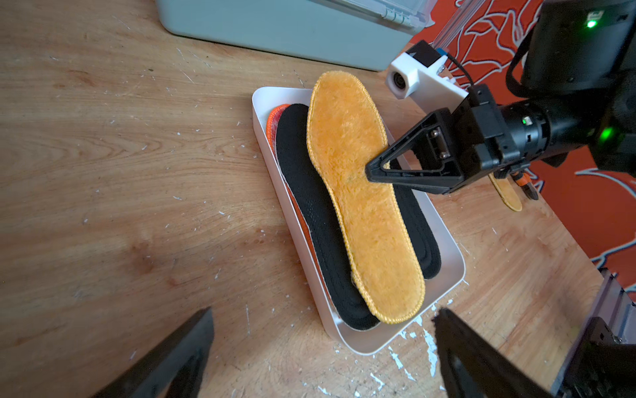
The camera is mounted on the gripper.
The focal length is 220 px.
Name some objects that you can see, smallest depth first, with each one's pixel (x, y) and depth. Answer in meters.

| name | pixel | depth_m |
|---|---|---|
| black insole | [313, 198] | 0.222 |
| orange insole | [273, 119] | 0.256 |
| white plastic tray | [264, 99] | 0.260 |
| gray plastic box | [368, 34] | 0.373 |

